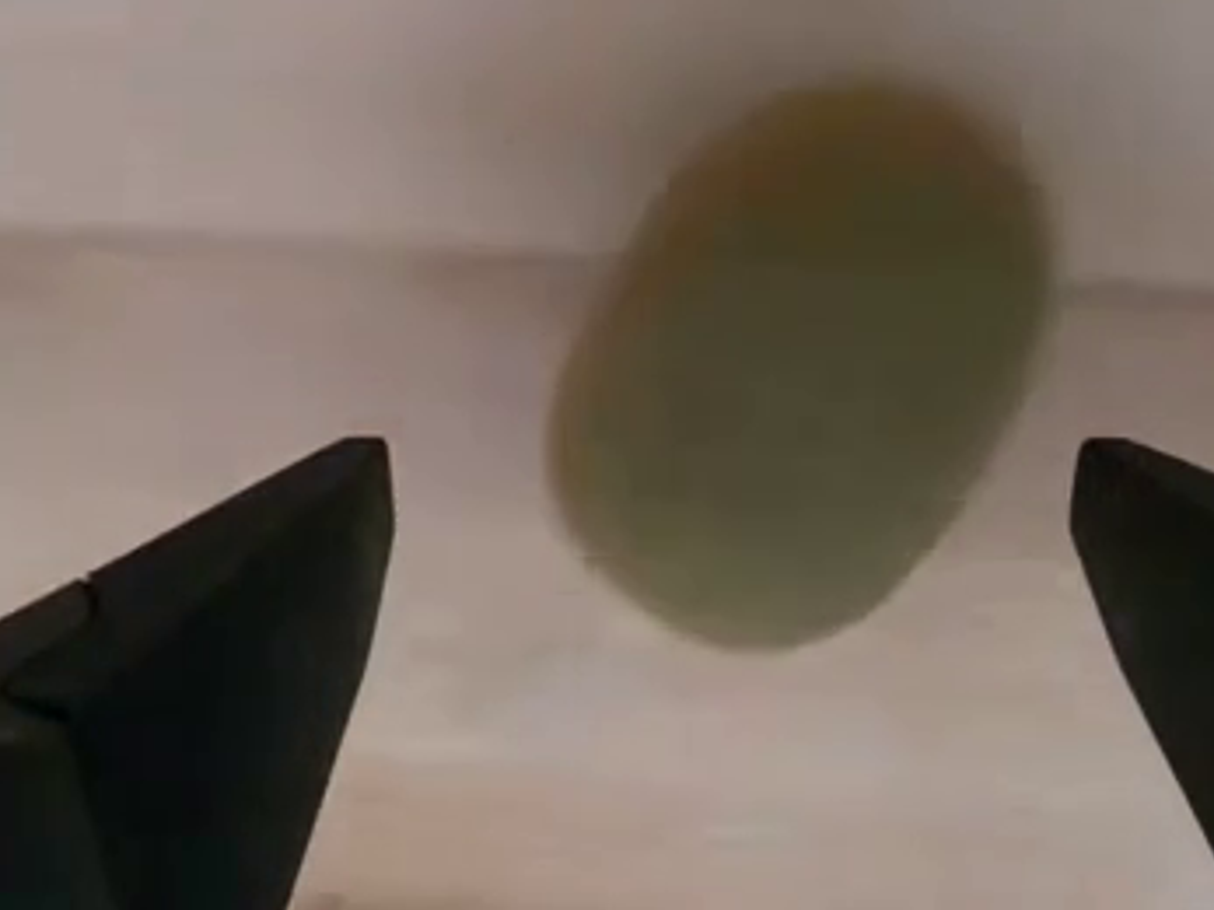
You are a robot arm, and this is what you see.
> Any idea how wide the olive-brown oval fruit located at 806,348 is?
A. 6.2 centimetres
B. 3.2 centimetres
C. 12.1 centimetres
A. 6.2 centimetres
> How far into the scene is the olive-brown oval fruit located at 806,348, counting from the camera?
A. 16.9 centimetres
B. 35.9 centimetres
A. 16.9 centimetres
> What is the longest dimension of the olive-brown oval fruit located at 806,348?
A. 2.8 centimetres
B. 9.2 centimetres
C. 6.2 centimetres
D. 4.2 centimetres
B. 9.2 centimetres
